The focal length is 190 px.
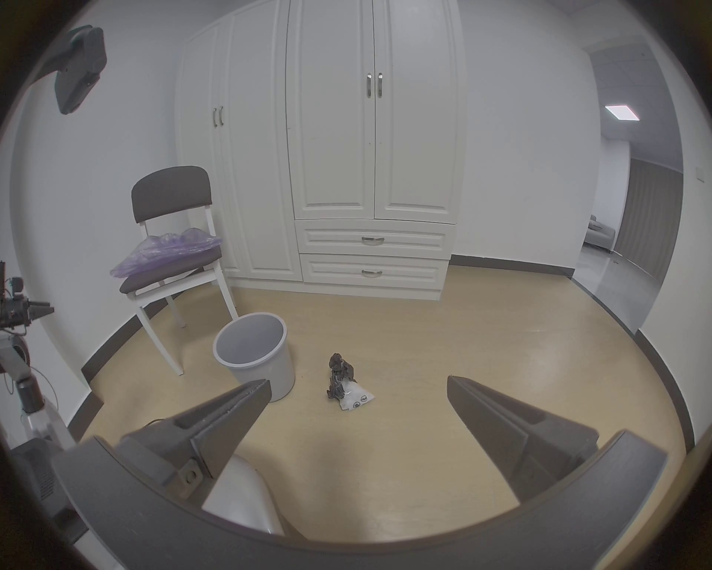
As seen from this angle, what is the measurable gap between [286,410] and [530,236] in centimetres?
203.2

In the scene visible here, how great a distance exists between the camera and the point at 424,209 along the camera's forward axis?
81.9 centimetres

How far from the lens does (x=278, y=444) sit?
43.8 cm

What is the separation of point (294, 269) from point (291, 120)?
76.7 centimetres

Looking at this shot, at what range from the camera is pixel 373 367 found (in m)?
0.696

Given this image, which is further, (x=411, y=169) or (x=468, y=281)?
(x=468, y=281)

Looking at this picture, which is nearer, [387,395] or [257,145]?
[387,395]

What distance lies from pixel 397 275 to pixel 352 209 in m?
0.414

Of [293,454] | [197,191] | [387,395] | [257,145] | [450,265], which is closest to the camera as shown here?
[293,454]

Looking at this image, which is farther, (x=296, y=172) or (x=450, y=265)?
(x=450, y=265)

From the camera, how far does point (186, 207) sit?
0.670 meters

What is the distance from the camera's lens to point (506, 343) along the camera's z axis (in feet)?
2.456

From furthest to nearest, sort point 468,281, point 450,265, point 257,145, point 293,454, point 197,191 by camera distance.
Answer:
point 450,265 > point 468,281 > point 257,145 > point 197,191 > point 293,454

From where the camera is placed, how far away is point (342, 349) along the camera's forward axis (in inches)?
30.52

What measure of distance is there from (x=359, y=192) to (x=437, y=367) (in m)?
0.812

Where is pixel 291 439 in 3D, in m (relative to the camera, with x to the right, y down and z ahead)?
(-0.191, 0.454, 0.456)

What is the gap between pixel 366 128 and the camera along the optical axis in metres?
0.674

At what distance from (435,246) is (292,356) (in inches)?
32.48

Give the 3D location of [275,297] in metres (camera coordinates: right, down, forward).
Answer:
(-0.492, 0.070, 1.122)

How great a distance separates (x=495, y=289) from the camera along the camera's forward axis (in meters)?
1.169

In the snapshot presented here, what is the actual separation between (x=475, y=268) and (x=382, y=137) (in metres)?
1.286

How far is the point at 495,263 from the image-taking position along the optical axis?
142.8cm

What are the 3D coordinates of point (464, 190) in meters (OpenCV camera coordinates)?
(0.801, -0.696, 1.212)
